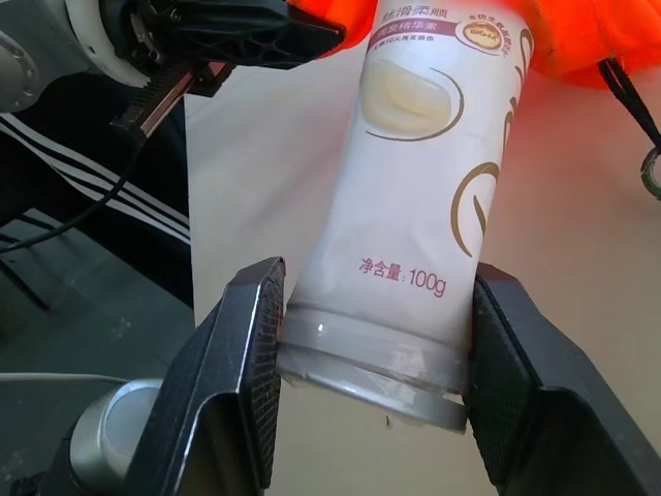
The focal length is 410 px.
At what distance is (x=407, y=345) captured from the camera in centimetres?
7.5

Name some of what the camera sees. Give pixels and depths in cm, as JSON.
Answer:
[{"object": "tube", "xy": [418, 195], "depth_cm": 8.7}]

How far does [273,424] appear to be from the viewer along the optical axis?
0.253 feet

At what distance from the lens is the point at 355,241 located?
0.280 feet

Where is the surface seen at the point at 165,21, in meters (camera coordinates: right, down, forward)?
(-0.064, -0.091, 0.162)

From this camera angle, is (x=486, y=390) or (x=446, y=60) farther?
(x=446, y=60)

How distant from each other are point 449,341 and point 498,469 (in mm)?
22

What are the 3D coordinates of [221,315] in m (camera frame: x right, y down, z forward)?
(-0.019, 0.012, 0.074)

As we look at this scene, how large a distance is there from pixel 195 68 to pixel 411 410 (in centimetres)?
17.4

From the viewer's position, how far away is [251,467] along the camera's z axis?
0.066 m

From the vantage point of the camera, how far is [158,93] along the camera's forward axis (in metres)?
0.172

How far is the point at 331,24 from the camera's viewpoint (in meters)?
0.158

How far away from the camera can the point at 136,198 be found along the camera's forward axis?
0.586m

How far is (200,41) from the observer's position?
0.543ft

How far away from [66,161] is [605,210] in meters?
0.582

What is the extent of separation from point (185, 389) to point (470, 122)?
0.271 ft

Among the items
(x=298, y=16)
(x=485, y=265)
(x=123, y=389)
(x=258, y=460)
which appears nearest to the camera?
(x=258, y=460)

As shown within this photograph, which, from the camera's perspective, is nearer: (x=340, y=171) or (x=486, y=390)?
(x=486, y=390)
